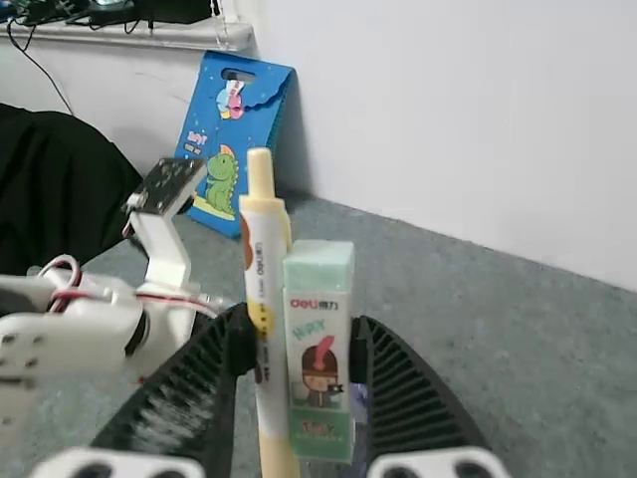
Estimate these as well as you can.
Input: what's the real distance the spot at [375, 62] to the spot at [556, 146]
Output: 249 mm
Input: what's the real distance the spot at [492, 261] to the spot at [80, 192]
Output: 860 mm
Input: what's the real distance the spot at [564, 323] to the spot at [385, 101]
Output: 349 mm
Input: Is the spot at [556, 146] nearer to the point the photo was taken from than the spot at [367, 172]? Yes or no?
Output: Yes
